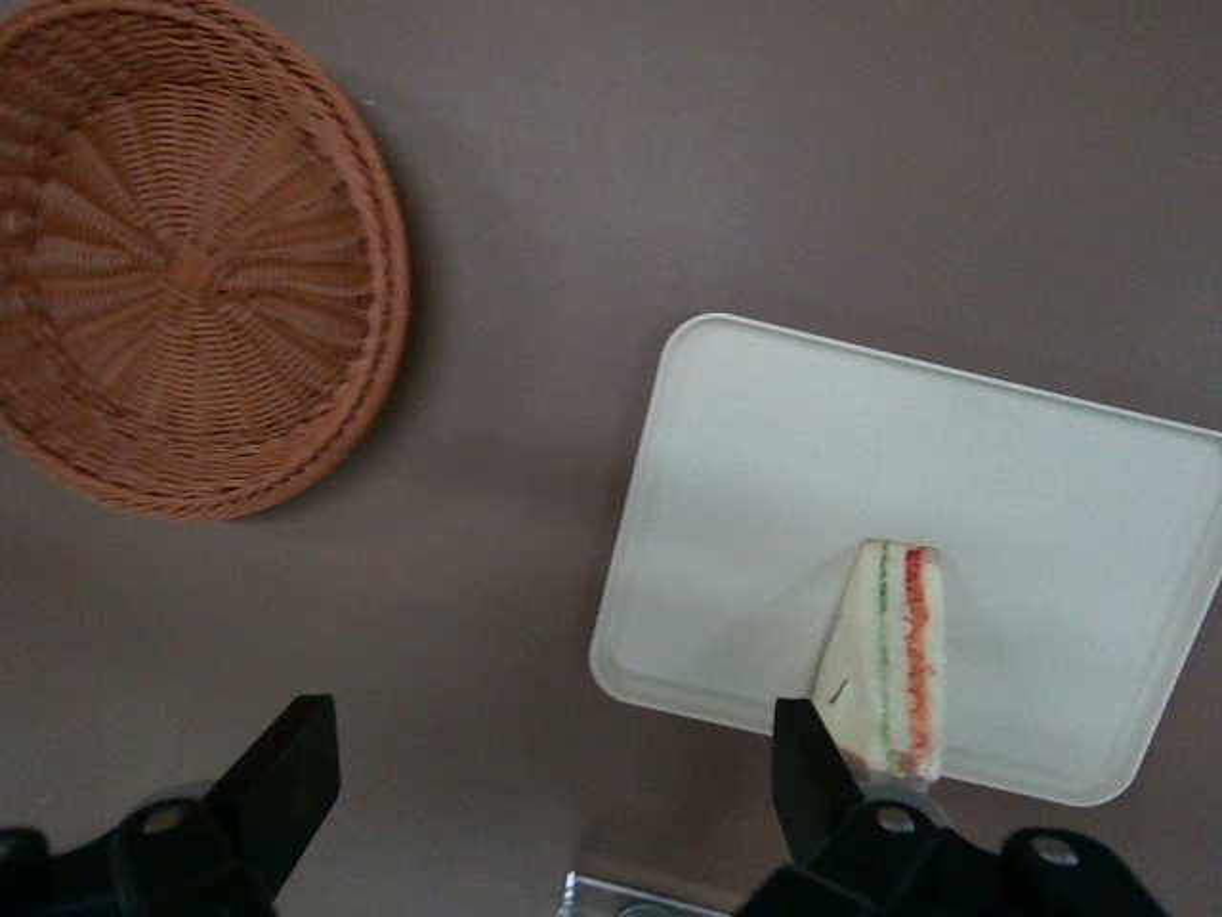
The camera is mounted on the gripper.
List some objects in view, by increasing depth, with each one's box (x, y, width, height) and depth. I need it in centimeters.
- brown wicker basket: [0, 0, 409, 520], 45.5 cm
- white plastic tray: [590, 315, 632, 491], 47.3 cm

